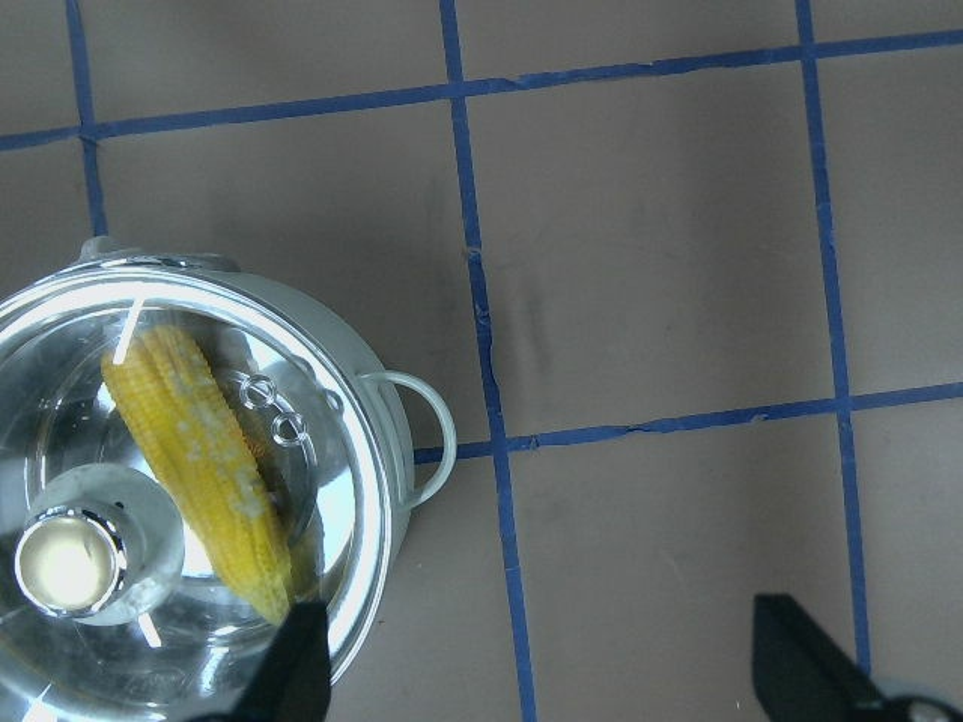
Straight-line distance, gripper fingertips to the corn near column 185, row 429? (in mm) 271mm
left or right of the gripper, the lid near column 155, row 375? left
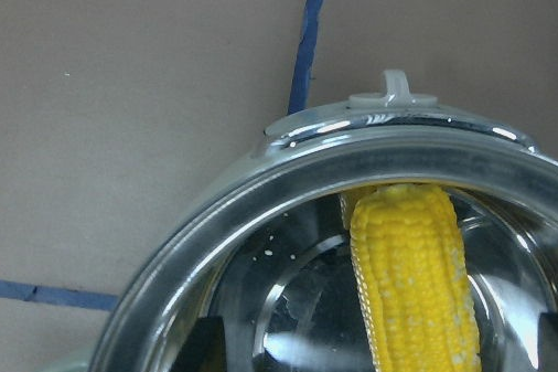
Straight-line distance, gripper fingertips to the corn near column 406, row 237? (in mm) 60mm
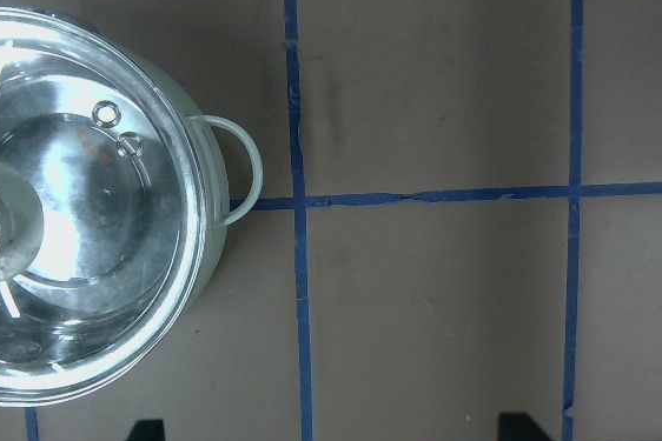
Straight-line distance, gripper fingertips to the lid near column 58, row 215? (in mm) 314mm
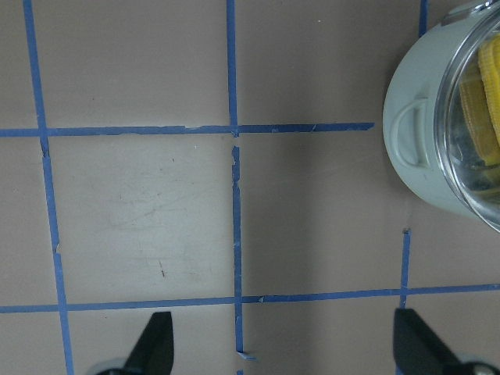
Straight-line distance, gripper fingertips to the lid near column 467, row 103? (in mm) 415mm
